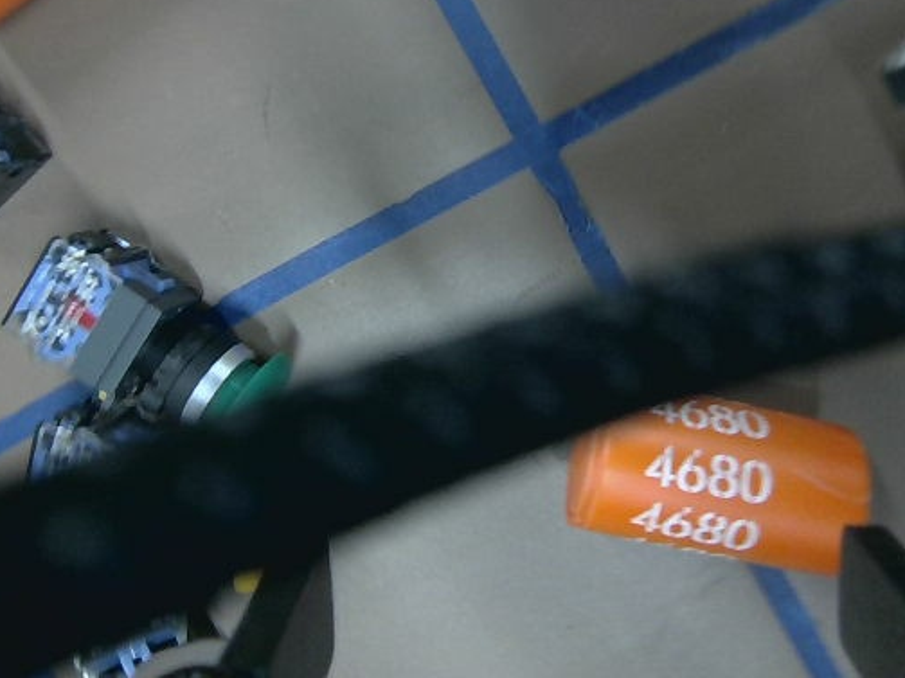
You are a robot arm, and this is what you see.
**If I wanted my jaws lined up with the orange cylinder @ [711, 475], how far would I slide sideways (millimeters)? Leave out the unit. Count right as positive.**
42

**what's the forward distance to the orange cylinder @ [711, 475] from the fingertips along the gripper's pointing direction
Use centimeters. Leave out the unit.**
7.0

